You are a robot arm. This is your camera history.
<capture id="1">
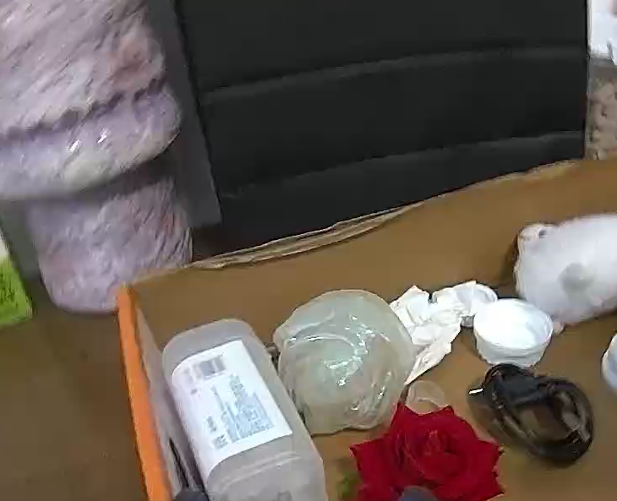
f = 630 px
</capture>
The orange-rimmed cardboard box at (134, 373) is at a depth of 23.0 centimetres.
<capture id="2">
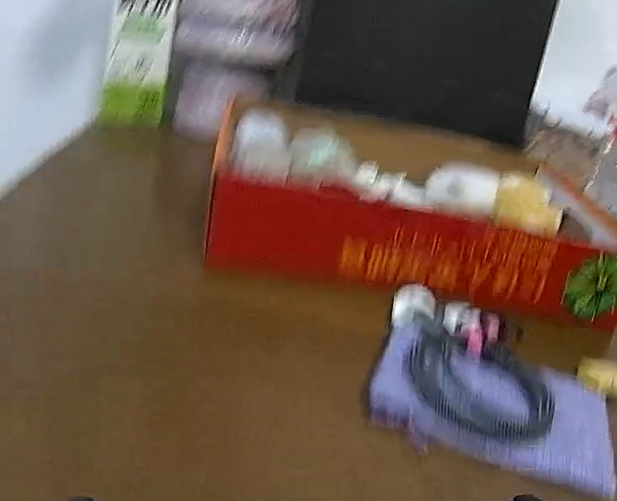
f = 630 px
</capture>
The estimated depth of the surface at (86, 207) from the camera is 47.1 centimetres.
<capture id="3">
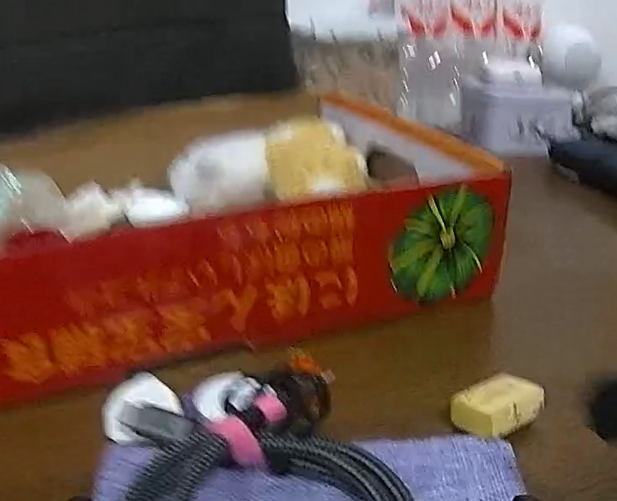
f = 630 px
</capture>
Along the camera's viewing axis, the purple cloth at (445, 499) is 18.6 centimetres out.
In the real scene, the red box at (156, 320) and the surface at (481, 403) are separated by 13.0 centimetres, point to point.
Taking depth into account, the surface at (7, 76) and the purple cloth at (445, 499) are 45.3 centimetres apart.
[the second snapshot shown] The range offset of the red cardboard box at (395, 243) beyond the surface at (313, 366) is 7.3 centimetres.
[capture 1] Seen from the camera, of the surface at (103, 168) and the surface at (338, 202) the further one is the surface at (338, 202).
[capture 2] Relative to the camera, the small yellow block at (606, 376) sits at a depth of 36.5 centimetres.
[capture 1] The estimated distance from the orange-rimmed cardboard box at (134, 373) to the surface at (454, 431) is 12.7 centimetres.
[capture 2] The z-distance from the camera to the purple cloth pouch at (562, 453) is 30.0 centimetres.
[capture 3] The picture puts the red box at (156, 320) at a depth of 24.8 centimetres.
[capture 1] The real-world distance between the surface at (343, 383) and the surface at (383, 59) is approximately 20.4 centimetres.
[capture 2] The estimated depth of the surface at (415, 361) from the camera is 32.6 centimetres.
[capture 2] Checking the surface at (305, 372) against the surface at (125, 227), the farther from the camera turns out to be the surface at (125, 227).
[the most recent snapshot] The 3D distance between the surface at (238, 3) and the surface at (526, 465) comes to 41.8 centimetres.
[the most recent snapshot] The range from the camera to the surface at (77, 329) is 23.4 centimetres.
